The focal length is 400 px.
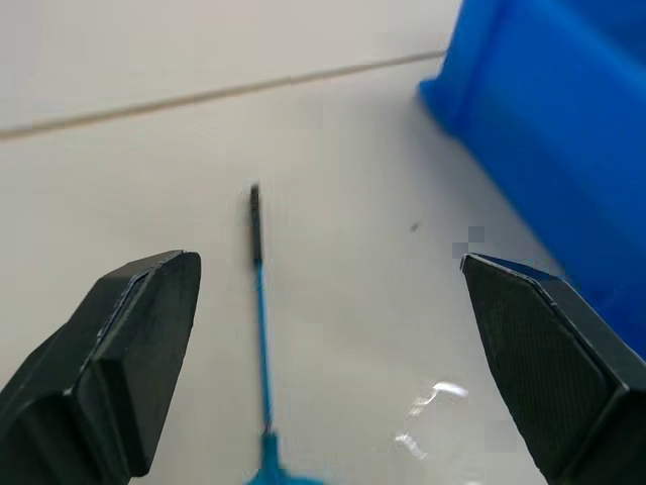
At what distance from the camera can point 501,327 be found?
0.082 metres

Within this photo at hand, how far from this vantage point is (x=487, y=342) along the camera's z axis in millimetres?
89

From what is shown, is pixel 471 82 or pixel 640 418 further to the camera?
pixel 471 82

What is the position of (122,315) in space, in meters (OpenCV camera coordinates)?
(-0.032, 0.012, 0.064)

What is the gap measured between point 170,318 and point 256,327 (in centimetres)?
7.5

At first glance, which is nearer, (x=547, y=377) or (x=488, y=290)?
(x=547, y=377)

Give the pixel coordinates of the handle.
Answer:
(259, 303)

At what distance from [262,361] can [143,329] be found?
0.084 metres

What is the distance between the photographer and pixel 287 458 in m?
0.129

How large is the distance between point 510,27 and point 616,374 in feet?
0.555

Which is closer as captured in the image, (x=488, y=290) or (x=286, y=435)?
(x=488, y=290)

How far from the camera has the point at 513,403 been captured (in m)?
0.077

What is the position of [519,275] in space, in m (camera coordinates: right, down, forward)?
(0.039, 0.007, 0.078)

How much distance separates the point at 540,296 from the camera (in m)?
0.071

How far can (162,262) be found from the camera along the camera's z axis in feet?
0.260

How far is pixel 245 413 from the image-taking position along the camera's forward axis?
133 millimetres

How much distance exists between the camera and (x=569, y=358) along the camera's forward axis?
0.063 meters

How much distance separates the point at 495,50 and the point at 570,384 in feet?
0.564
